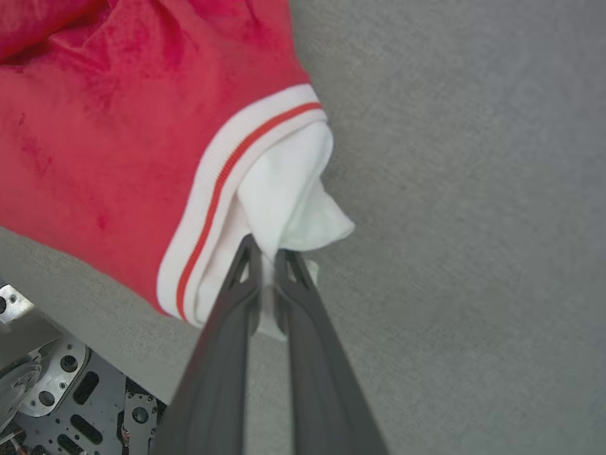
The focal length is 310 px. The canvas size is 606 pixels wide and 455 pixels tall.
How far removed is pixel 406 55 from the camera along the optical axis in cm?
20.0

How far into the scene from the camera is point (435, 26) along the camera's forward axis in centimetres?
20.1

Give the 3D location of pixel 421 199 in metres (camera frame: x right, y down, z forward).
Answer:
(0.075, -0.018, 0.207)

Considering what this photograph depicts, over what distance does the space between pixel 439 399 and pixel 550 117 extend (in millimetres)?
198

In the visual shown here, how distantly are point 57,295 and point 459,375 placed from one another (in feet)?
0.95

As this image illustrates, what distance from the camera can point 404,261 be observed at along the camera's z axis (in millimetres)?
209

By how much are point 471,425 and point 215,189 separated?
237 millimetres

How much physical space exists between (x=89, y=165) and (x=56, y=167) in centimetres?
2.2

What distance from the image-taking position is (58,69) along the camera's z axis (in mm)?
165

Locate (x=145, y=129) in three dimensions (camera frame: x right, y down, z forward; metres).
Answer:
(-0.085, -0.053, 0.156)

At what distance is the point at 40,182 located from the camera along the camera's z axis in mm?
157

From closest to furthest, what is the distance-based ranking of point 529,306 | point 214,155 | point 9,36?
point 214,155 → point 9,36 → point 529,306

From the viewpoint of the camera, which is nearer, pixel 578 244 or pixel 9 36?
pixel 9 36

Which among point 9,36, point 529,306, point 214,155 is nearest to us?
point 214,155

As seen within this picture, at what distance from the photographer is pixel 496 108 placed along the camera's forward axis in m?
0.21

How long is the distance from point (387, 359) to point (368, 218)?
0.10m

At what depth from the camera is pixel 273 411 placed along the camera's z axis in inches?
8.75

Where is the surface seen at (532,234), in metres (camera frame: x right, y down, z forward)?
(0.146, 0.004, 0.213)

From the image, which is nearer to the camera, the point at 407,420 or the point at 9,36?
the point at 9,36

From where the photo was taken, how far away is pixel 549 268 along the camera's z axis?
21.5 centimetres

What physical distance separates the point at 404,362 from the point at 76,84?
0.889 feet

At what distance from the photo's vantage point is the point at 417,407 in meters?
0.22
